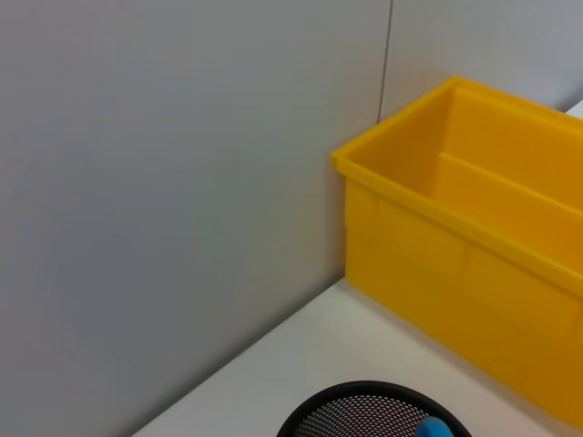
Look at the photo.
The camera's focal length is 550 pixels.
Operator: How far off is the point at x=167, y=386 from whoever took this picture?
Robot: 13.5in.
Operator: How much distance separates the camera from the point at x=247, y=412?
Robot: 13.4in.
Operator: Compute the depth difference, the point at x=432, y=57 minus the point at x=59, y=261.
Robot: 5.4in.
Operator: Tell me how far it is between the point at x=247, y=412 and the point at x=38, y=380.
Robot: 5.0in.
